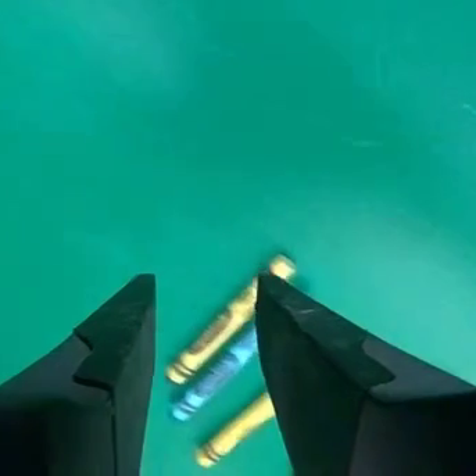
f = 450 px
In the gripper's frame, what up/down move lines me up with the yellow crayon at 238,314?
Down by 1.9 inches
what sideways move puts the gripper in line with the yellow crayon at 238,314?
Right by 0.7 inches
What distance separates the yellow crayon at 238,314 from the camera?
Approximately 7.6 inches
